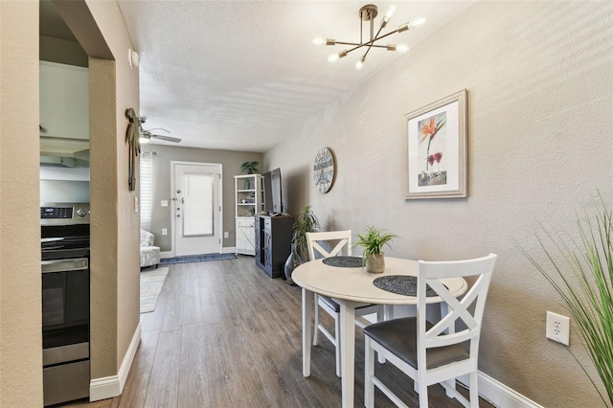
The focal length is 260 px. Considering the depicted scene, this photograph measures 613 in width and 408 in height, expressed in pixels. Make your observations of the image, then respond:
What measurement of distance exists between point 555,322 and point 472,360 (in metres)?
0.45

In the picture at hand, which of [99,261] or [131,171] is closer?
[99,261]

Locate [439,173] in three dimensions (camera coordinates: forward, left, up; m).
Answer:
(1.85, -0.94, 0.21)

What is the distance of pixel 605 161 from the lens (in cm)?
112

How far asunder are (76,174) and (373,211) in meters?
2.53

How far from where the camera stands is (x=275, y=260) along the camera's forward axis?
13.3ft

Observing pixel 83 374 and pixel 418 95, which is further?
pixel 418 95

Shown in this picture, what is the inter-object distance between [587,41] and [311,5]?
1.42 metres

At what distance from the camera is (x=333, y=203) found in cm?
326

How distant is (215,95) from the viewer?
117 inches

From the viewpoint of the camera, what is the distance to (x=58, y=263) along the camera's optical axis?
150cm

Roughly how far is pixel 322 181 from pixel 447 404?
2.54 m

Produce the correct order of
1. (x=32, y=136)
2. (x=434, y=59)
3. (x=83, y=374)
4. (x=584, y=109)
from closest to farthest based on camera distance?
(x=32, y=136)
(x=584, y=109)
(x=83, y=374)
(x=434, y=59)

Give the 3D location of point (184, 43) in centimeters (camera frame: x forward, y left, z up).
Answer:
(202, 95, 124)

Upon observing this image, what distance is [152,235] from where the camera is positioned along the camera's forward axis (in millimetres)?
5004

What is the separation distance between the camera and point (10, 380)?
0.57 m

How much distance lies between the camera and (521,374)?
1398mm

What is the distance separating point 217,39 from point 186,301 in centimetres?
275

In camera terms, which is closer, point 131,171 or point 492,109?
point 492,109

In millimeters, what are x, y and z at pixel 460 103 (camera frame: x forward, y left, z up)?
(1710, -1006, 655)

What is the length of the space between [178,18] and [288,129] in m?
2.69

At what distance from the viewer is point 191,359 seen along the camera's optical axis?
6.43 feet

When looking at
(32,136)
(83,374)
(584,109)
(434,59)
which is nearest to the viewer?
(32,136)
